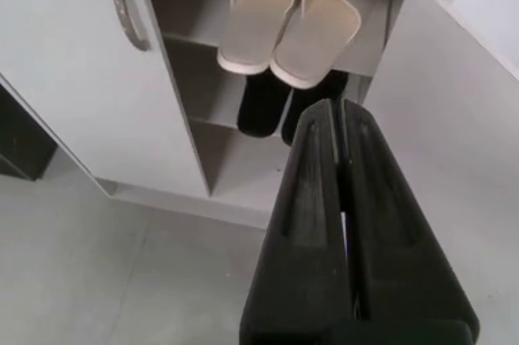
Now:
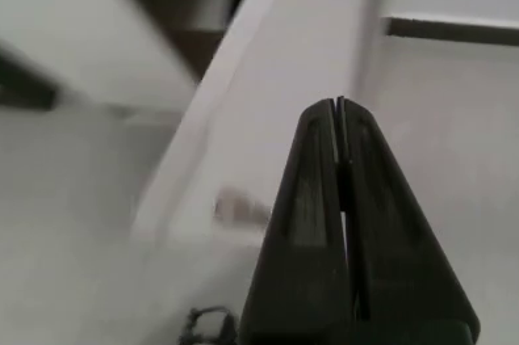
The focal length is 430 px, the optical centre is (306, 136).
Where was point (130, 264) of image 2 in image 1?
[99, 340]
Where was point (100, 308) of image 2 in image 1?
out of view
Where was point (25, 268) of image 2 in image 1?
out of view
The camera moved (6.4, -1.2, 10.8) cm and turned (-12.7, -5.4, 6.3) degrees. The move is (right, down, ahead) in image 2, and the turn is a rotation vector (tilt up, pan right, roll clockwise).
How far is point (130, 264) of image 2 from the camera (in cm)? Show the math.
Match in image 1: (99, 340)
Lens distortion: small
With the camera's turn undone = (99, 340) rotated by (12.7, 5.4, -6.3) degrees = (176, 244)
Shift in x = 176 - 130 = 46 px
Pixels from centre = 176 - 306 = -130 px
Depth = (focal length × move right - pixels from centre × move ahead) / shift = (430 × 6.4 - (-130) × 10.8) / 46 = (2752 - (-1404)) / 46 = 4156 / 46 = 90.3 cm
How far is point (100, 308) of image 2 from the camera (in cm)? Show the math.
Match in image 1: out of view, so can't triangulate
Estimated depth ≈ 88.3 cm
